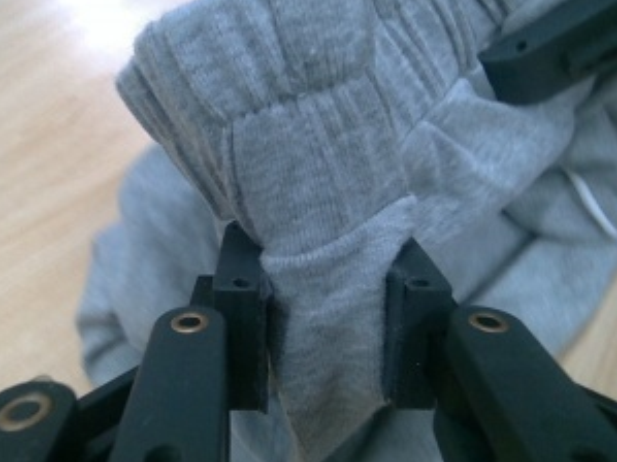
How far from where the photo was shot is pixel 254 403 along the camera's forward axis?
0.079 metres

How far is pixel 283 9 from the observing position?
81 millimetres

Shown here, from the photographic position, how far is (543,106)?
0.119 metres

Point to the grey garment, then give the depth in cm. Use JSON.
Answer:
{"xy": [343, 135], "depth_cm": 8.7}

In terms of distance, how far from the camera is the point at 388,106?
92mm

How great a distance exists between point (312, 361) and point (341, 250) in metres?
0.022

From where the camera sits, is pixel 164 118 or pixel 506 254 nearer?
pixel 164 118

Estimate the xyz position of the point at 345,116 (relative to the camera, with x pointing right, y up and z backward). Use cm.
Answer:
(0.7, 2.2, -8.7)

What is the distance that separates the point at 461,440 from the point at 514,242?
0.117 m

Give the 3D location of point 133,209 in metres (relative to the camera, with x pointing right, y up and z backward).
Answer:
(-0.075, 0.009, -0.184)

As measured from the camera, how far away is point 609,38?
0.388 feet

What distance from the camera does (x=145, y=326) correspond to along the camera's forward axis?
0.154 m

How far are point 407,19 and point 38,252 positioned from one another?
0.543 ft

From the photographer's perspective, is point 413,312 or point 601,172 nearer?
point 413,312

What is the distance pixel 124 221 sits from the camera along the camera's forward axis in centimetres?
18.2

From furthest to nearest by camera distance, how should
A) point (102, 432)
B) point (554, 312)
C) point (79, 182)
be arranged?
point (79, 182) → point (554, 312) → point (102, 432)

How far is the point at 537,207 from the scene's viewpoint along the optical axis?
0.523ft
